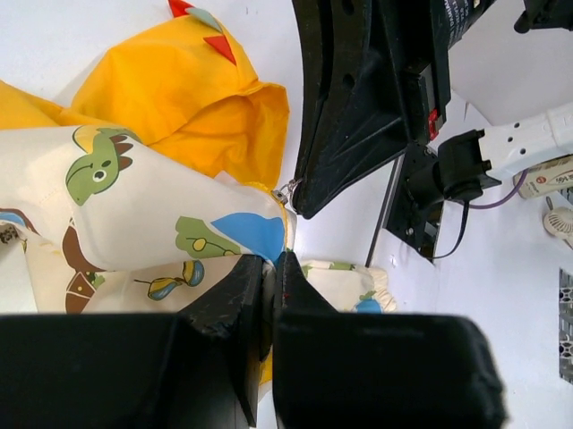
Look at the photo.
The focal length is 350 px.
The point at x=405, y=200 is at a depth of 0.579 m.
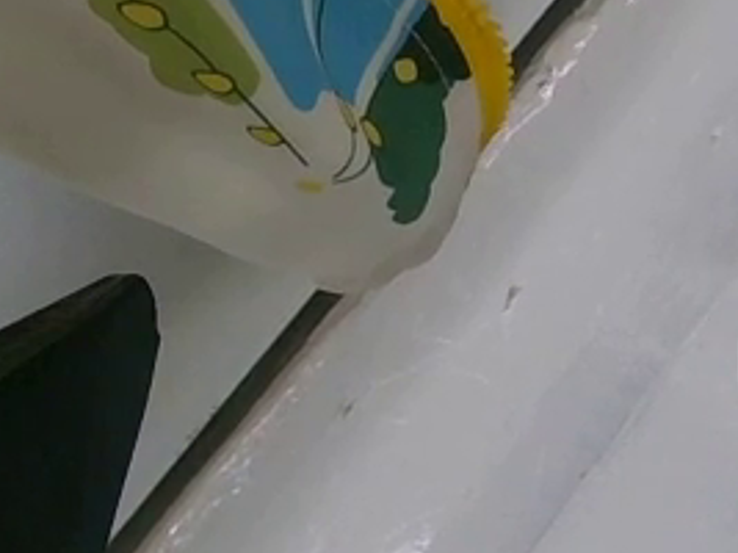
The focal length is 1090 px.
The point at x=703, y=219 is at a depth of 0.341 m.
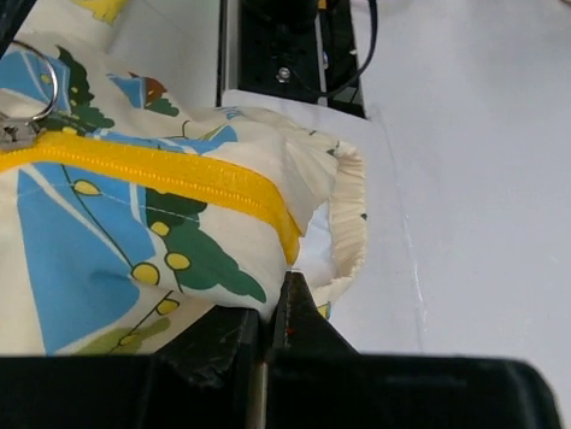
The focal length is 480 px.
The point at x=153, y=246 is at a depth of 0.110 m.
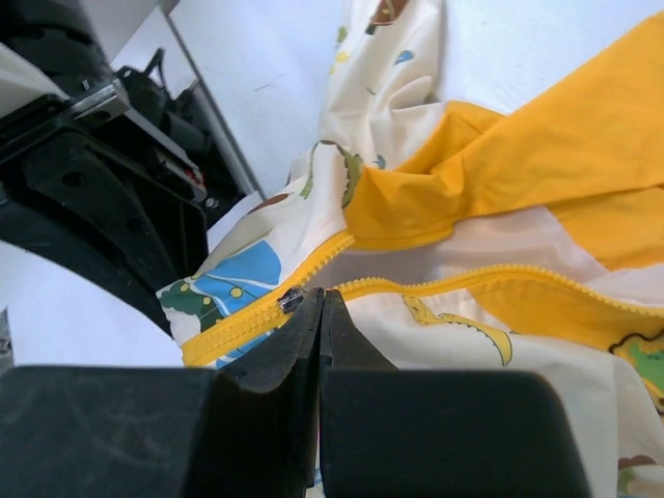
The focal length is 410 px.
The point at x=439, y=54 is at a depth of 0.366 m.
